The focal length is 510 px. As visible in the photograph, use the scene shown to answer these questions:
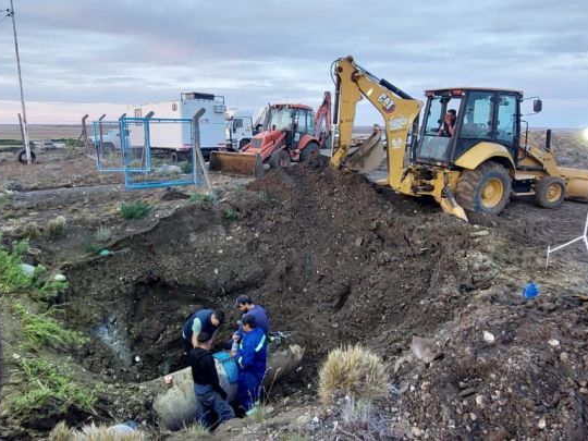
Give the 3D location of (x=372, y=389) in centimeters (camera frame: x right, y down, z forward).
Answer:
(60, 127, 383)

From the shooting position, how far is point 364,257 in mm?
8085

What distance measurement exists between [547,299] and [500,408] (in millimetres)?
1775

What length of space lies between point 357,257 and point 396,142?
3043 millimetres

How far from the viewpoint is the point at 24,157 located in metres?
23.9

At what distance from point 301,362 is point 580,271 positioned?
402cm

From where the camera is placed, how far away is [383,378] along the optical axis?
3.99 metres

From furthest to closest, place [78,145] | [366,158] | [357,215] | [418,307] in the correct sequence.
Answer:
[78,145]
[366,158]
[357,215]
[418,307]

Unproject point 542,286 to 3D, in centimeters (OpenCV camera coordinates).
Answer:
(295, 79, 599)

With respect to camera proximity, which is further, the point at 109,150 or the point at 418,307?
the point at 109,150

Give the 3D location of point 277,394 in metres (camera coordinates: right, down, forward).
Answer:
(-0.18, 1.93, 5.65)

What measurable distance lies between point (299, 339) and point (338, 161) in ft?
17.9

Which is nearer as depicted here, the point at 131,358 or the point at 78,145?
the point at 131,358

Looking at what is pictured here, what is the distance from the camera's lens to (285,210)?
9.61m

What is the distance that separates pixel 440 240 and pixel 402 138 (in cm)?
287

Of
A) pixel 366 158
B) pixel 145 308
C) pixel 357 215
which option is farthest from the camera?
pixel 366 158

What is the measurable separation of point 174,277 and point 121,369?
6.62 feet

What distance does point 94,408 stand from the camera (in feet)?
14.2

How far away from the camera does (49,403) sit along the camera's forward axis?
412cm

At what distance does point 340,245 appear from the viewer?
336 inches

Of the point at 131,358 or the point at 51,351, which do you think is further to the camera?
the point at 131,358

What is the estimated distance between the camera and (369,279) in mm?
7410

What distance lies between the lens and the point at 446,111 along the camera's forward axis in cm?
1019
